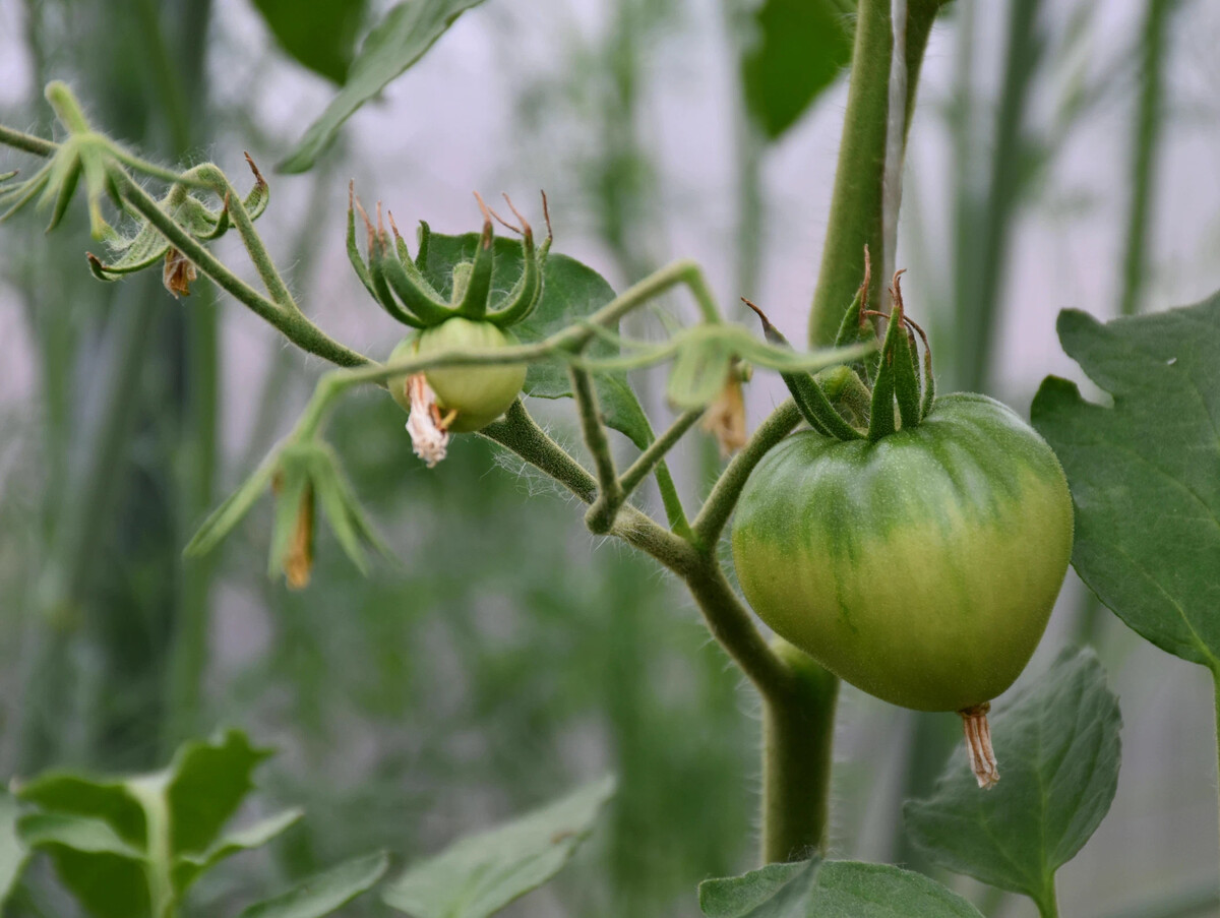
depth of the green leaf @ <549, 319>
Answer in millimeters. Use a full sentence.
Along the camera's viewing axis, the green leaf @ <549, 319> is 294 mm out.
depth of the green tomato @ <910, 551>
Answer in millimeters. Use a full sentence.
Along the camera's viewing axis, the green tomato @ <910, 551> is 241 mm out.
depth of the tomato stem @ <798, 759>
Answer in millimeters. Use a full sentence.
Along the camera's viewing axis, the tomato stem @ <798, 759> is 295 mm out.
depth of the hairy stem @ <236, 284>
Answer in millimeters. Use a full sentence.
Along the camera's viewing axis, the hairy stem @ <236, 284> is 246 mm out.
depth of the surface at <1030, 518>
Answer in millimeters. Use a full sentence.
Along the camera's viewing axis, the surface at <1030, 518> is 245 mm out.
depth of the surface at <981, 452>
Answer in millimeters. Use a full sentence.
Along the camera's viewing axis, the surface at <981, 452> is 246 mm out.
